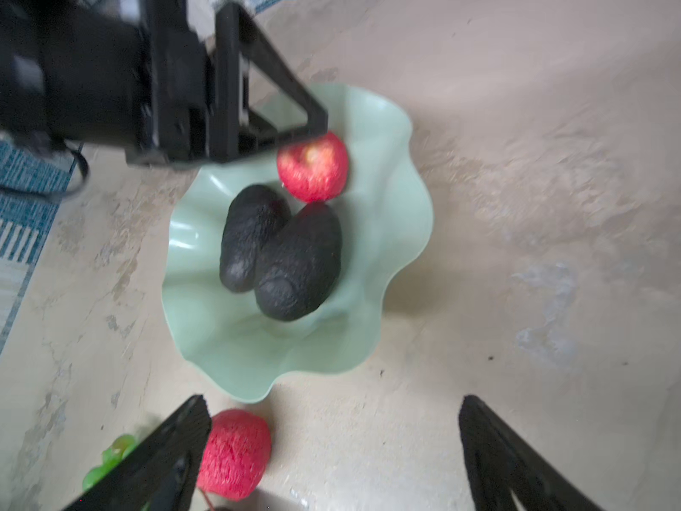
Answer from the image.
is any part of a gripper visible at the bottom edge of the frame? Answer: Yes, two dark fingers
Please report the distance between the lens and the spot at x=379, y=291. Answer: Around 159 mm
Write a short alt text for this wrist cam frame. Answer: A wavy-edged bowl of fruit sits on a worn tabletop, with robot grippers in view.
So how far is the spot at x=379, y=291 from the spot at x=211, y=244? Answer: Around 182 mm
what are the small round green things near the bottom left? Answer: Look like green grapes
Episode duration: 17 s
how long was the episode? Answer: 17 s
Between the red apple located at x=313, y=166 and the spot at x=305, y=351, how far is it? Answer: Around 125 mm
